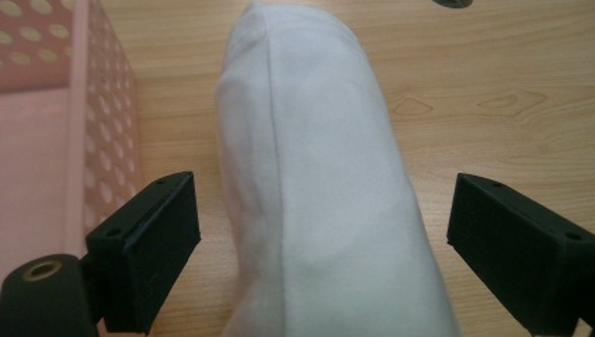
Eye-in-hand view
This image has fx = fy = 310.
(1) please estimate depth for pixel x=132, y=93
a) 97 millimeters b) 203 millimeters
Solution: b
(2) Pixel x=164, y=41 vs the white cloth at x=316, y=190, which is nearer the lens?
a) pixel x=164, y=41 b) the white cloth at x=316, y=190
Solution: b
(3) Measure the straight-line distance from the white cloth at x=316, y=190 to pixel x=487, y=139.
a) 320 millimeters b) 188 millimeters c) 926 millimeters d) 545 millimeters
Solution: b
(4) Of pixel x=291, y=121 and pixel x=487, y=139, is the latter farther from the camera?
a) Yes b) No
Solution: a
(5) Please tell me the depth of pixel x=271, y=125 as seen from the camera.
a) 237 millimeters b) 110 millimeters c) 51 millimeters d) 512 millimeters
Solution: b
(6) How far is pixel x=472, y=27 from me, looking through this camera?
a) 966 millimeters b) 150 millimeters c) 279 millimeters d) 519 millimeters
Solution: c
